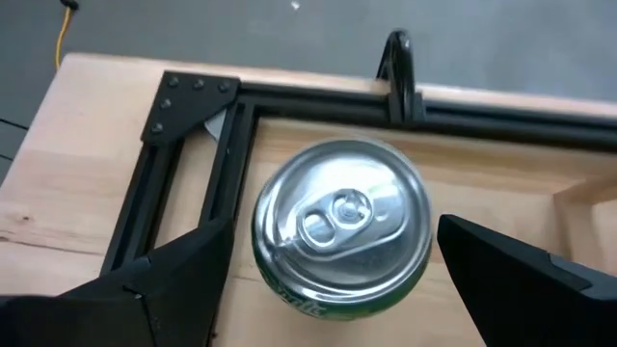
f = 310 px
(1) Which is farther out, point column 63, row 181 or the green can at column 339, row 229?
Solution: point column 63, row 181
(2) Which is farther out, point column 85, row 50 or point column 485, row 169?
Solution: point column 85, row 50
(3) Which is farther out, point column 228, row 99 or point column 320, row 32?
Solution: point column 320, row 32
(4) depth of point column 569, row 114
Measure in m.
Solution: 0.224
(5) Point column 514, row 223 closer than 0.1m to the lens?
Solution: No
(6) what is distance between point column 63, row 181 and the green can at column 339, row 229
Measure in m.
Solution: 0.229
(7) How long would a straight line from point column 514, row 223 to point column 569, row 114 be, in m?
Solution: 0.092
